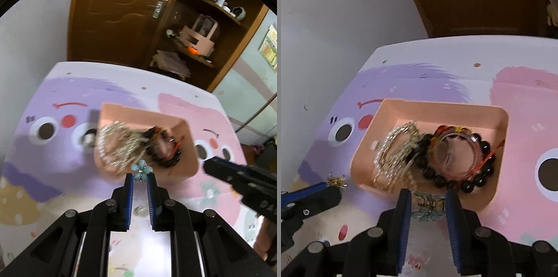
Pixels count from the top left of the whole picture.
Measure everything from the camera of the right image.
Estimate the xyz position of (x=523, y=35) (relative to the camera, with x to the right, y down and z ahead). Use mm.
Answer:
(727, -742, 1130)

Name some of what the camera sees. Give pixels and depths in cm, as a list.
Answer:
- pink tray (499, 127): 23.9 cm
- white wall (281, 17): 53.4 cm

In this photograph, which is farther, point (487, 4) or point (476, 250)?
point (487, 4)

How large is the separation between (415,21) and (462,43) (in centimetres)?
114.4

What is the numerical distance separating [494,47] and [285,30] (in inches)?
30.21

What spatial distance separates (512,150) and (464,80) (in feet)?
0.507

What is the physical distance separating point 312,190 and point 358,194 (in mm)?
121

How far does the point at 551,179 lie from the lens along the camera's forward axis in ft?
0.618

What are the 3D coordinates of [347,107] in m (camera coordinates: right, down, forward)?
(-0.155, -0.068, 0.404)

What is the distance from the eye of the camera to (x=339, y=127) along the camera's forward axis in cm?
37.4

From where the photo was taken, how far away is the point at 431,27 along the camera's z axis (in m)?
1.414

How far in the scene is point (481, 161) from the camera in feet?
0.720

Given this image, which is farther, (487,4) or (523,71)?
(487,4)

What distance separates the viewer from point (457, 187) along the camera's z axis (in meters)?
0.207

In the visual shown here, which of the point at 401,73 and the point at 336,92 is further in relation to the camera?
the point at 336,92

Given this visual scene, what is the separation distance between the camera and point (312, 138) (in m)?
0.800

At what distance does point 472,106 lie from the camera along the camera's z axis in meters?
0.227

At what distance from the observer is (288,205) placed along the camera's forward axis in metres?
0.120
